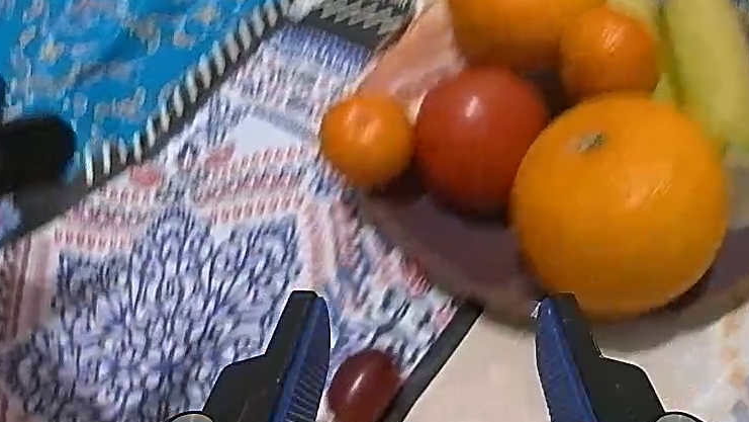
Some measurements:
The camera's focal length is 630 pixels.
Which horizontal direction in the camera image points from the small dark red oval fruit at (364, 383) toward the big orange at (617, 214): left or right?

Right

To approach the small dark red oval fruit at (364, 383) from the side away from the big orange at (617, 214), do I come in from the left or right, in the camera view?

Left

If the robot pushed the small orange at (364, 136) sideways toward the red tomato at (482, 117), would it push to the left or right, as seen by the camera?

Right

If you crop this photo a little at a time from the top edge, which of the small dark red oval fruit at (364, 383) or the red tomato at (482, 117) gets cut off first?

The red tomato

